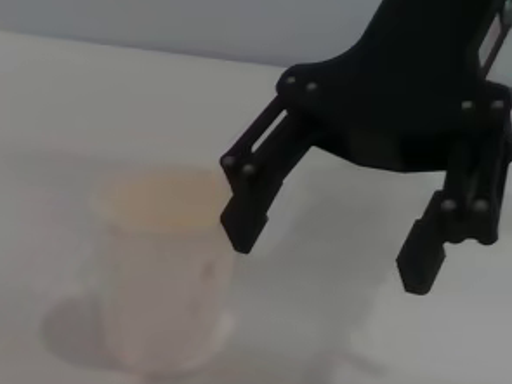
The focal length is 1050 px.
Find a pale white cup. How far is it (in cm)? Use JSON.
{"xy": [165, 268], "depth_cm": 45.5}
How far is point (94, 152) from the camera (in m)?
0.720
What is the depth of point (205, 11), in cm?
89.8
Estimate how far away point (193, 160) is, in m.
0.712
